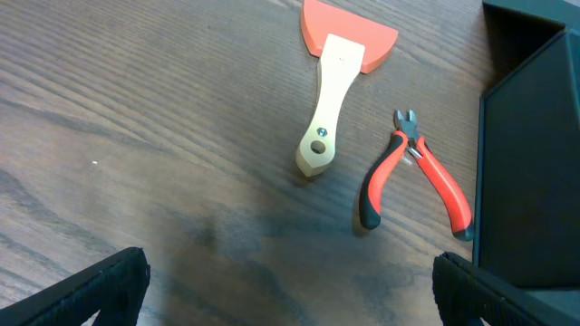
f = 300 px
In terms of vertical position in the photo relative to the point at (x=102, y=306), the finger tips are further up.
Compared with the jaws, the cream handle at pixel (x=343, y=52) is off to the right.
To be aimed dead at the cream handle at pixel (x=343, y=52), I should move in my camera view up.
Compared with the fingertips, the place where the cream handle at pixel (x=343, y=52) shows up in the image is higher.
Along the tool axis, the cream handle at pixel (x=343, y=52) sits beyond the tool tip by 18.7 centimeters.
